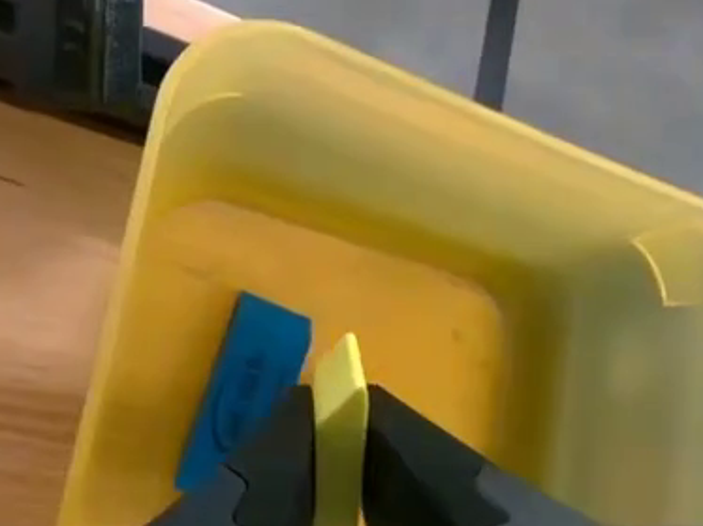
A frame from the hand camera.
Q1. Is the yellow eraser seen at (339, 459) a place that the yellow bin seen at (611, 324) reaches by moving closer to the camera or farther from the camera?
(1) closer
(2) farther
A1. (1) closer

Q2. which direction does the yellow bin seen at (611, 324) need to be dragged to reach the blue eraser seen at (241, 389), right or left?
(1) left
(2) right
A2. (1) left

Q3. Vertically in the image, from the yellow eraser seen at (339, 459) to the yellow bin seen at (611, 324): up or down?
(1) up
(2) down
A3. (1) up

Q4. quick one: does the yellow eraser seen at (339, 459) move right or left to get to the yellow bin seen at (611, 324)?
(1) right
(2) left
A4. (1) right

